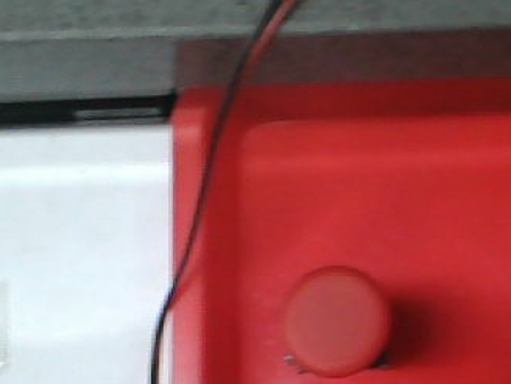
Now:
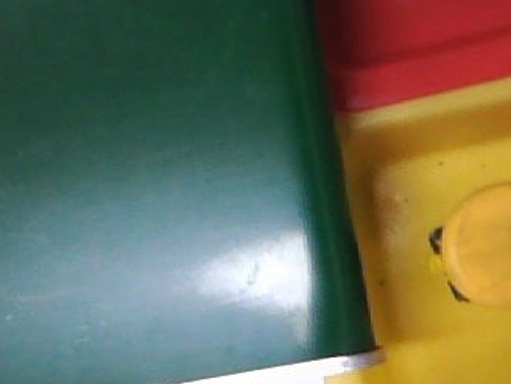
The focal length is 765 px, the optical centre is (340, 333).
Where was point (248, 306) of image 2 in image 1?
out of view
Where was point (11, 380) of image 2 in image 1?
out of view
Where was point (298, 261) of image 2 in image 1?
out of view
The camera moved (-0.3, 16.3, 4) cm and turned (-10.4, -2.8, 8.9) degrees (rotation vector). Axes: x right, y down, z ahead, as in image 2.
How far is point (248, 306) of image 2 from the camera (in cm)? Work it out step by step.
Match in image 1: out of view, so can't triangulate
Estimated depth ≈ 24.0 cm
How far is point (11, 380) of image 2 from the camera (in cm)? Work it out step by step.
Match in image 1: out of view, so can't triangulate
Estimated depth ≈ 24.8 cm
